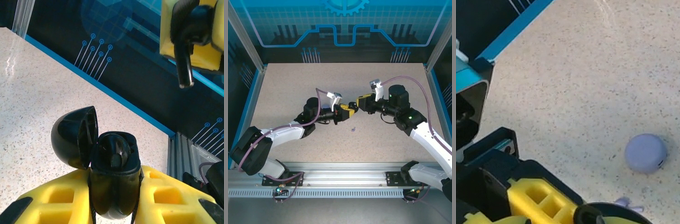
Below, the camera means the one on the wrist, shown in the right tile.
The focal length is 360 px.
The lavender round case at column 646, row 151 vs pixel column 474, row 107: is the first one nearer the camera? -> No
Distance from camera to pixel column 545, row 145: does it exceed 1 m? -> No
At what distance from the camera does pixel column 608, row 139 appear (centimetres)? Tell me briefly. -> Pixel column 608, row 139 is at a depth of 48.0 cm.
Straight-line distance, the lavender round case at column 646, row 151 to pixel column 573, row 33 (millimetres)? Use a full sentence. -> The segment joining the lavender round case at column 646, row 151 and pixel column 573, row 33 has a length of 328 mm.
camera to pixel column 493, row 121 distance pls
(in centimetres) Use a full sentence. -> The z-distance from the camera to pixel column 493, row 121 is 61.5 cm.
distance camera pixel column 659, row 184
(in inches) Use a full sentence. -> Looking through the camera, pixel column 659, row 184 is about 16.1 in away.
